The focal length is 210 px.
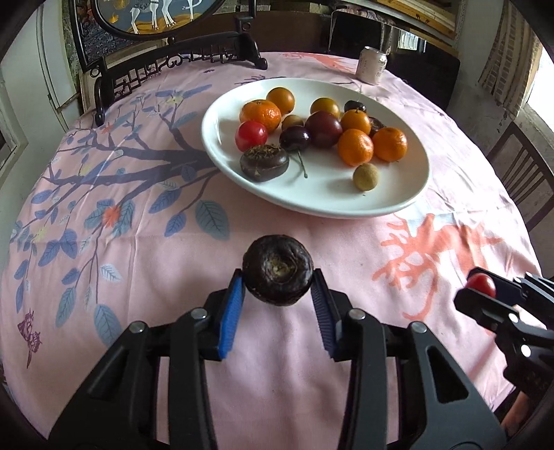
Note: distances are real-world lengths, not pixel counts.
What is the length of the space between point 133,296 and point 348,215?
0.169 meters

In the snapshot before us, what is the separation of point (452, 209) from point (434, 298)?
0.121m

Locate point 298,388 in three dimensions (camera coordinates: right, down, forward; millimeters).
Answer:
(14, 108, 103)

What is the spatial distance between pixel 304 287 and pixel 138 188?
0.617 feet

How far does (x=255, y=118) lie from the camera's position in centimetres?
19.9

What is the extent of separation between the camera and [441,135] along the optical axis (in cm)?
28.3

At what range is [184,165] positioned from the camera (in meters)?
0.202

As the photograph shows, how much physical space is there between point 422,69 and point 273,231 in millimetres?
1876

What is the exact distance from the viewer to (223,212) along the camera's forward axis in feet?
0.571

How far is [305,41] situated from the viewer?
2.687 ft

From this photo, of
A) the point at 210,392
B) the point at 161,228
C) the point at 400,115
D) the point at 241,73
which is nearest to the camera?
the point at 210,392

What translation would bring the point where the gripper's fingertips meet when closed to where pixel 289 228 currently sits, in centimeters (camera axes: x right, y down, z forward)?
(1.1, -2.8, 3.9)

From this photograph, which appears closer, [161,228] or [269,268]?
[269,268]

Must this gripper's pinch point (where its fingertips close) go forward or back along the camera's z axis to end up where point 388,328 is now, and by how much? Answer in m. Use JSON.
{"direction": "back", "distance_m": 0.058}

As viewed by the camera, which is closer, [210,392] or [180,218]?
[210,392]

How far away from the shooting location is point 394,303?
0.137m

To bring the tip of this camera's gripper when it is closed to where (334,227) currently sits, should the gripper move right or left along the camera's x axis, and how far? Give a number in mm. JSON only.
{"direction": "right", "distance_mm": 48}

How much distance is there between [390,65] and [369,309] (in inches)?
100.19

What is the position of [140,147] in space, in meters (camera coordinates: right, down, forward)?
(-0.177, -0.093, 0.223)

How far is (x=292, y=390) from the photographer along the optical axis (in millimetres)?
103

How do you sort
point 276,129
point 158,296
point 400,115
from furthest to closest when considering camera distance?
1. point 400,115
2. point 276,129
3. point 158,296

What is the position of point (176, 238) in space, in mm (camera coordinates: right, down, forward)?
(-80, 15, 157)

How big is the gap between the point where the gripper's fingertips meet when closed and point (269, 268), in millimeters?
21

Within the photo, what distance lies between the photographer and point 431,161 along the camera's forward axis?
235 mm

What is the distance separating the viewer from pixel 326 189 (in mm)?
185

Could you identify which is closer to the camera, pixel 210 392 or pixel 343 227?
pixel 210 392

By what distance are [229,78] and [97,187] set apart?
310 mm
